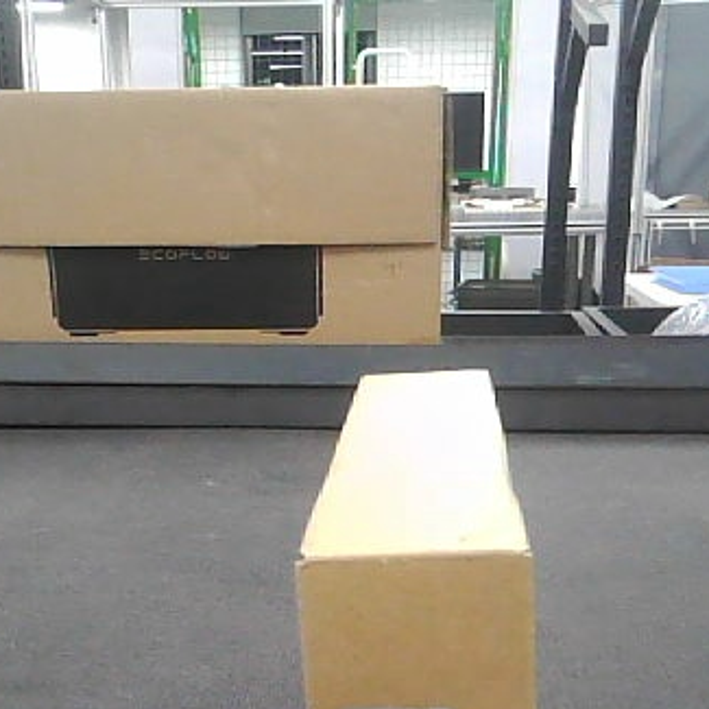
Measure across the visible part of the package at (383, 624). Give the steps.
Real span ≈ 4.2 cm
Opposite edges: (301, 628), (534, 618)
Apparent span = √((534 − 301)² + (628 − 618)²) = 233 px
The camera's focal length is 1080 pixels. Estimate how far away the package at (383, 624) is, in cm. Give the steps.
Depth = focal length × real span / apparent span = 1080 × 4.2 / 233 = 19.5 cm
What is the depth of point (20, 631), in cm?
56.1
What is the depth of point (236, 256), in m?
0.94
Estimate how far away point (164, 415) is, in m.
0.96
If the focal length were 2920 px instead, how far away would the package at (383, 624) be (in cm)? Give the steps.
Depth = focal length × real span / apparent span = 2920 × 4.2 / 233 = 52.6 cm
